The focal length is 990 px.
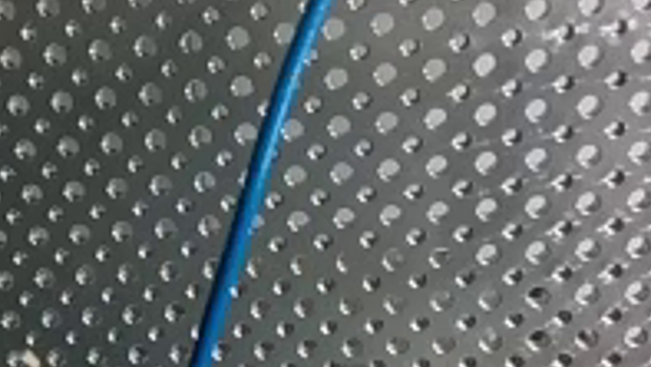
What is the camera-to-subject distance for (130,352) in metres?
0.456

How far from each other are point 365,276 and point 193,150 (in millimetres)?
94

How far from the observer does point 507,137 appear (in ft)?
1.422

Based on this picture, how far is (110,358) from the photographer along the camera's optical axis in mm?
456

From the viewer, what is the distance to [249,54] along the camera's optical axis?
1.395ft

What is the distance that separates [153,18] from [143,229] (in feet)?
0.303

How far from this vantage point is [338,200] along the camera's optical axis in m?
0.437

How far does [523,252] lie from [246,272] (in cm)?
12.0

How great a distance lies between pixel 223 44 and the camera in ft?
1.393

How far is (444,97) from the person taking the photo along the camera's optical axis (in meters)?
0.427

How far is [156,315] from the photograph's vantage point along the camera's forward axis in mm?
450

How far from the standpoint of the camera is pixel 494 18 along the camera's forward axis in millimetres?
422

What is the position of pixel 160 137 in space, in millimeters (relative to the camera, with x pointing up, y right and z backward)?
(21, -72, -433)

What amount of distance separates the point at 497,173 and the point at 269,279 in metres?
0.108

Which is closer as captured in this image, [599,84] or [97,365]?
[599,84]

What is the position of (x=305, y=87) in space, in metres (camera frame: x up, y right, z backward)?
(0.040, -0.009, -0.428)

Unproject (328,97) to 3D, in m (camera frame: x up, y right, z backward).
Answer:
(0.036, 0.001, -0.428)

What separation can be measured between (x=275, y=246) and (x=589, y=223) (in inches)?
5.22

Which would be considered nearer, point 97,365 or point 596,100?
point 596,100

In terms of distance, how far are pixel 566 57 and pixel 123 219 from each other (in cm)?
19.8
